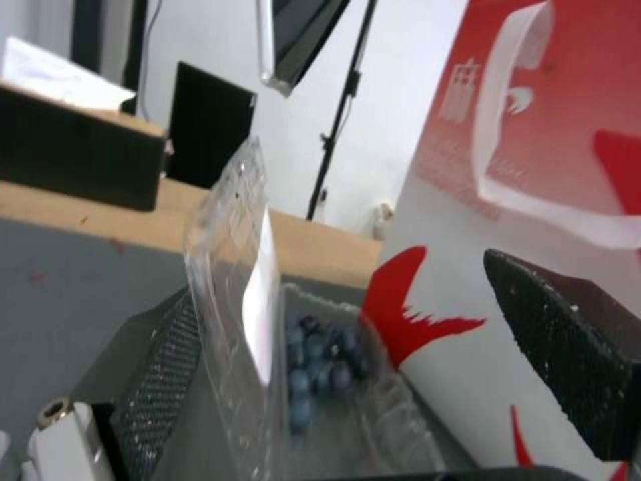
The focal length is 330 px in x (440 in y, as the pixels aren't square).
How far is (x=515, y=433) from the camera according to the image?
0.228 metres

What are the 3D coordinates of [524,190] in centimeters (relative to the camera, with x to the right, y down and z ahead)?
(14.0, -2.8, 22.4)

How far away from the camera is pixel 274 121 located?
2.677 meters

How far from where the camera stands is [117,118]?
0.384m

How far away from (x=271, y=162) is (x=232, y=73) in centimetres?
58.9

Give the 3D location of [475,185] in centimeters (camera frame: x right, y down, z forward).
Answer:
(12.0, -3.5, 25.4)

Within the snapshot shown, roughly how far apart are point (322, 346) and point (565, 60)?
8.83 inches

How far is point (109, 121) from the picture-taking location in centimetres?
37.5

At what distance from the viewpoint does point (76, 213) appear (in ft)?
1.136

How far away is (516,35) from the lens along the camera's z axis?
223 mm

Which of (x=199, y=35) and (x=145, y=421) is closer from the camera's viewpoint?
(x=145, y=421)

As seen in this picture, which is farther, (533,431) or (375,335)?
(375,335)

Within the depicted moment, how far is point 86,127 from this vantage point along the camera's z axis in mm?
367

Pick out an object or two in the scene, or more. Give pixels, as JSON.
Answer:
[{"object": "lid", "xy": [233, 268]}]

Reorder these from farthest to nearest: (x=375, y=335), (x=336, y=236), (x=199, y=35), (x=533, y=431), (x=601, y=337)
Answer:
(x=199, y=35)
(x=336, y=236)
(x=375, y=335)
(x=533, y=431)
(x=601, y=337)

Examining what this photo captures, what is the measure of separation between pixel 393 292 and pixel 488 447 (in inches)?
4.88

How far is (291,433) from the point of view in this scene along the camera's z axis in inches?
8.29

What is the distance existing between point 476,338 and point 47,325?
306 millimetres
